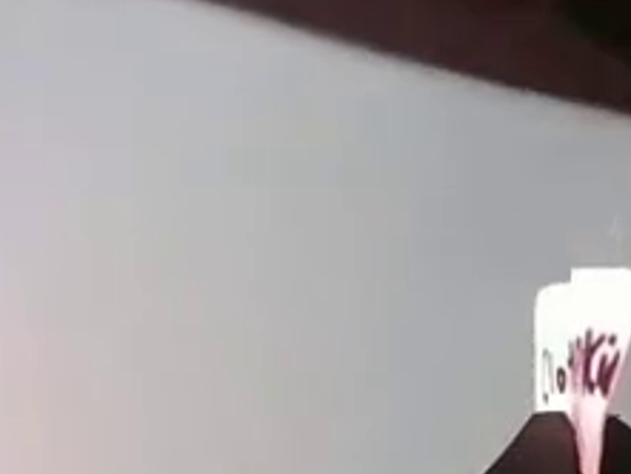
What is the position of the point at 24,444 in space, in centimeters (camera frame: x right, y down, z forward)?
(-8.6, 6.3, 29.4)

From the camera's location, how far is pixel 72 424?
0.891 feet

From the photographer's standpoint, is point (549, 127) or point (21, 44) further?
point (21, 44)

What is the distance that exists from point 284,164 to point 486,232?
0.056m

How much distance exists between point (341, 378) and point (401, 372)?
1.8cm

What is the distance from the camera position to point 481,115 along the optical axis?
0.164 meters

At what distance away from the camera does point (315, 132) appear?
19.6 cm

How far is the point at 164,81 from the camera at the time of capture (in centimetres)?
23.3

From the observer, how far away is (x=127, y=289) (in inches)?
9.81

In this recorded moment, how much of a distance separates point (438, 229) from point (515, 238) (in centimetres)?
1.8

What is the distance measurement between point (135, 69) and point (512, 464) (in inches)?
6.99

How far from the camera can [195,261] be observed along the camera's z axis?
22.7cm

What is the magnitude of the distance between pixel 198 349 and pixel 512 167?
0.329 ft

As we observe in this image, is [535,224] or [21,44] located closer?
[535,224]

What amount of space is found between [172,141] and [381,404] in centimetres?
8.8

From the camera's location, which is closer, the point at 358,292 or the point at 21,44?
the point at 358,292

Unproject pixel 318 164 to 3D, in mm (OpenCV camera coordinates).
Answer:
(1, -15, 195)

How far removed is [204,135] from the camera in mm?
222

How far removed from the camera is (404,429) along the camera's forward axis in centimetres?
17.6

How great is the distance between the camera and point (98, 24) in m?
0.253

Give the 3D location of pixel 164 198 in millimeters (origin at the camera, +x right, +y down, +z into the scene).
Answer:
(-35, -9, 235)
